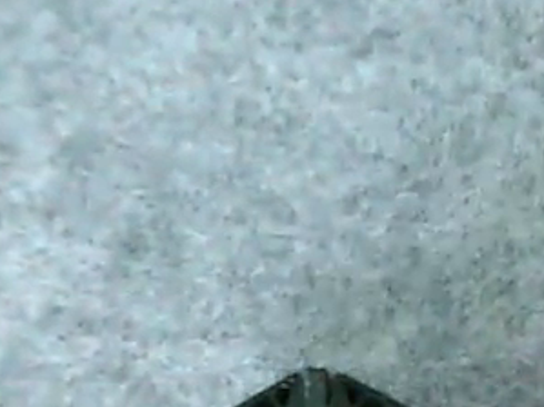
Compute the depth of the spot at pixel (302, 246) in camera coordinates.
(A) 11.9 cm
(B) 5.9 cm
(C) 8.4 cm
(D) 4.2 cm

A

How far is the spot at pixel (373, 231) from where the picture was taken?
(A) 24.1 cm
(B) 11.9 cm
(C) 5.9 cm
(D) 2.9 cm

B

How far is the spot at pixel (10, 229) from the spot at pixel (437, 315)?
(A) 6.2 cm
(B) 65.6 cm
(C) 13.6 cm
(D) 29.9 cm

A

